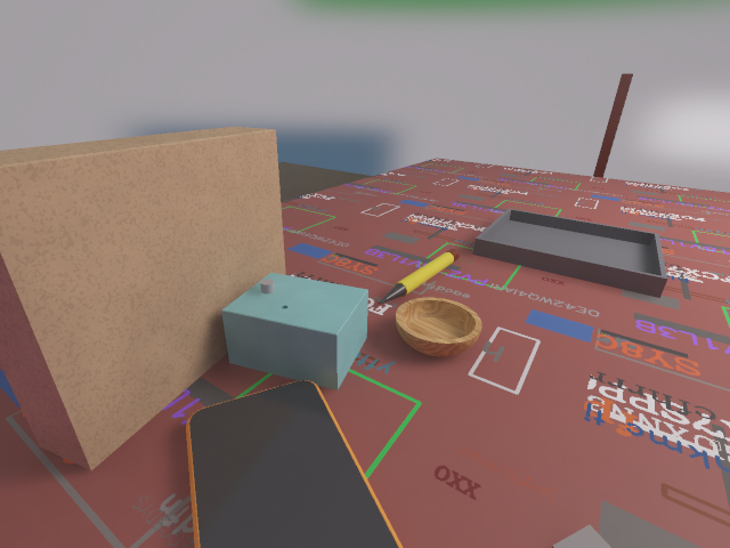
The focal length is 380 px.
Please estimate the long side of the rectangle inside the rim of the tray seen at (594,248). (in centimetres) 16.4
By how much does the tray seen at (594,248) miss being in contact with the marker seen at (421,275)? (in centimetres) 3.0
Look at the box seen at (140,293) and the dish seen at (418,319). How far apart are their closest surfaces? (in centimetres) 9.6
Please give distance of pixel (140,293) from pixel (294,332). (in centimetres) 8.0
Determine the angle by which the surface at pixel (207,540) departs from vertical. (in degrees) 90
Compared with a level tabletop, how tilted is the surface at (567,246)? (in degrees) 0
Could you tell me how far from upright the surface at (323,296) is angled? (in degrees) 90
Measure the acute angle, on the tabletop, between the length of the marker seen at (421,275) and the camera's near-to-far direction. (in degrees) 37
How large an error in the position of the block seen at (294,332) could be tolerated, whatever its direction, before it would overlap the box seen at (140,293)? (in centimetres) 0.4
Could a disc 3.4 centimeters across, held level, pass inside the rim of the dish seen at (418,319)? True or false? true
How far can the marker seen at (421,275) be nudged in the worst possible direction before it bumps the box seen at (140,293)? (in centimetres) 7.7
